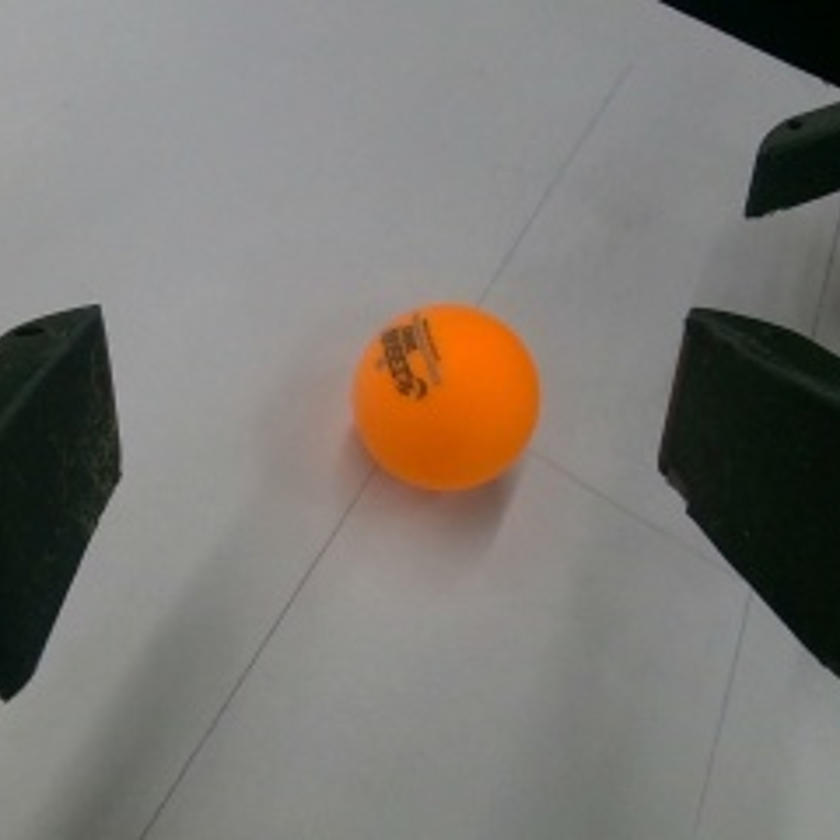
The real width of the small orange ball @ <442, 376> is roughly 0.037 m.
